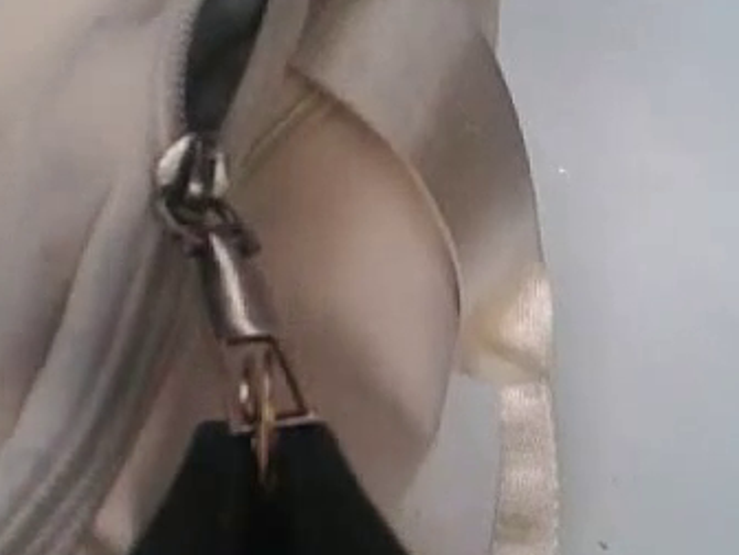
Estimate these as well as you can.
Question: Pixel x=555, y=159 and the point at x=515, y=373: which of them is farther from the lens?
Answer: pixel x=555, y=159

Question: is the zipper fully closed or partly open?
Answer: it looks partly open, with a dark gap showing above the pull.

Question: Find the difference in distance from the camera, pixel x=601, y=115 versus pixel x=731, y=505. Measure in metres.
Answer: 0.062

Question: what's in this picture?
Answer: a close-up of a beige bag with a metal zipper pull and a strap, on a plain pale surface, with something black at the bottom edge.

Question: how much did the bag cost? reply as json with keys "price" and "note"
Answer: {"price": null, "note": "can't tell the price from the photo"}

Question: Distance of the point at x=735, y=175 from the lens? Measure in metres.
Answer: 0.376

